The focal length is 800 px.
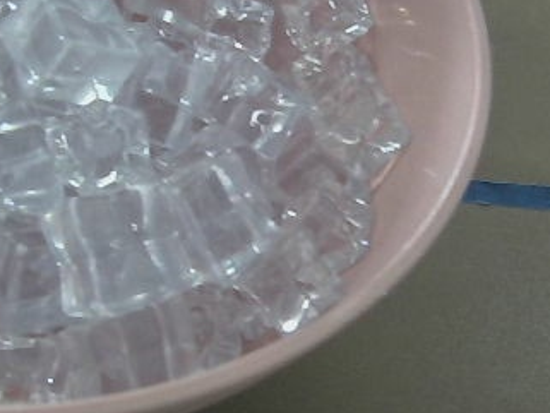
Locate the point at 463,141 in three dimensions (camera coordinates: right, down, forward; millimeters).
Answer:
(40, -14, 169)

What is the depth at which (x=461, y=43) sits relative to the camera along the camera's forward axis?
191 millimetres

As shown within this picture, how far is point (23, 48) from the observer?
0.19 meters

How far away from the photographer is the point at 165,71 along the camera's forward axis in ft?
0.67

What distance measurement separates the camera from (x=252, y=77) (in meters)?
0.21

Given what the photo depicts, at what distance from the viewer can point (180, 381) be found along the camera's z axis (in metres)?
0.13

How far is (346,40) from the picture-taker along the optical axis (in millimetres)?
220

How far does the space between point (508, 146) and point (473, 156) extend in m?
0.14

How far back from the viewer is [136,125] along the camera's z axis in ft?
0.63

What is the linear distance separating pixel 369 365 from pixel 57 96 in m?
0.12

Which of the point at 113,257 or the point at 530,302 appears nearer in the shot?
the point at 113,257

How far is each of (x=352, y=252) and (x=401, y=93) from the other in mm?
48

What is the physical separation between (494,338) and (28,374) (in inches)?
6.09

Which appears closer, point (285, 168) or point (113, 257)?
point (113, 257)

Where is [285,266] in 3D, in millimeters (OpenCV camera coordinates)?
(2, 14, 182)

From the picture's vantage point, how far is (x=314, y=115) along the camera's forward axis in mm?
211

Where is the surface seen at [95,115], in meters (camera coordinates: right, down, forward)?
(-0.043, -0.022, 0.191)

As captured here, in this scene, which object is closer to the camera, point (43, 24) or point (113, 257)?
point (113, 257)

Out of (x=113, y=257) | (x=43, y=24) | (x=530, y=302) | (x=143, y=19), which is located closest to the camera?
(x=113, y=257)

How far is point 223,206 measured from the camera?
18.2 cm

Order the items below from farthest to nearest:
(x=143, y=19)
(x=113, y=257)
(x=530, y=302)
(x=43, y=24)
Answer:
(x=530, y=302)
(x=143, y=19)
(x=43, y=24)
(x=113, y=257)

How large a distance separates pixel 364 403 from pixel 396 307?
0.04 m
